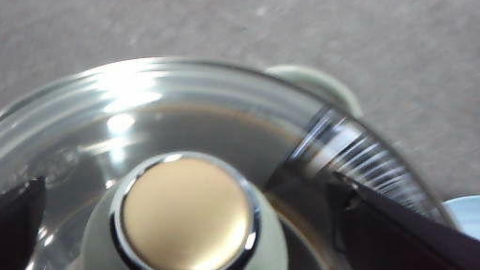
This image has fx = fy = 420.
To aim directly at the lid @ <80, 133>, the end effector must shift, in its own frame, down.
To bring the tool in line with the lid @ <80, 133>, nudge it left.
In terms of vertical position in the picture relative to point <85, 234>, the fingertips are further up.
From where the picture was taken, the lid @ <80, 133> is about 22.8 centimetres away.
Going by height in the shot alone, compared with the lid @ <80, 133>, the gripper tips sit lower.
